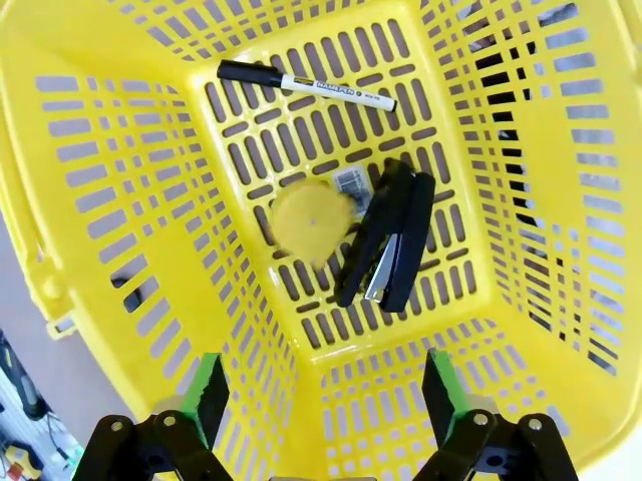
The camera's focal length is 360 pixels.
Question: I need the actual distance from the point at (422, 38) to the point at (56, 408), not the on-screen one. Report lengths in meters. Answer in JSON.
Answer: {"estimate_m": 0.587}

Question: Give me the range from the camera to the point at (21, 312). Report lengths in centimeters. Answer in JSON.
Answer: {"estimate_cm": 32.1}

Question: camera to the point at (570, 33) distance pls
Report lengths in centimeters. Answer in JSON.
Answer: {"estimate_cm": 11.7}

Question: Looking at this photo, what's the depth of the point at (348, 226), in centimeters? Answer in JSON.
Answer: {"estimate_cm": 26.8}

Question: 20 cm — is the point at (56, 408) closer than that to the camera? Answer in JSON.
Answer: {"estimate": false}

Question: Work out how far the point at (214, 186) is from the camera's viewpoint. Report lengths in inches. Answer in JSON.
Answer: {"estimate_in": 10.3}

